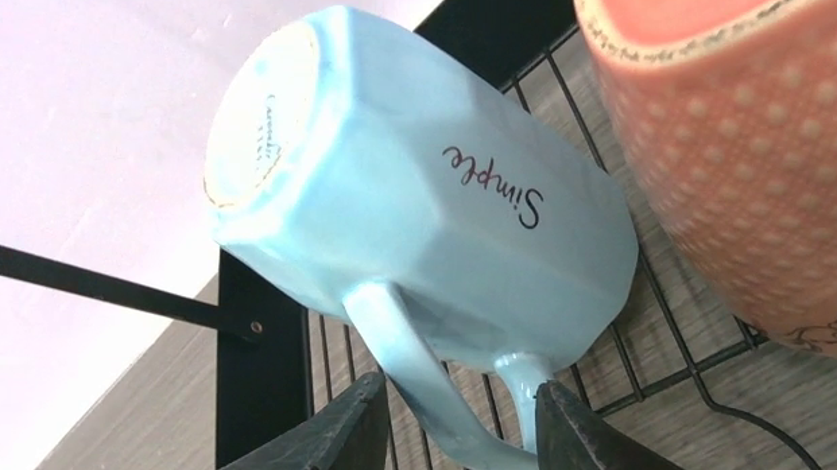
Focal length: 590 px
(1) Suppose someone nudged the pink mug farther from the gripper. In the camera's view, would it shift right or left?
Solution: right
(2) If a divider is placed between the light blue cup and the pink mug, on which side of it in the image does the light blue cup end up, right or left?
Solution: left
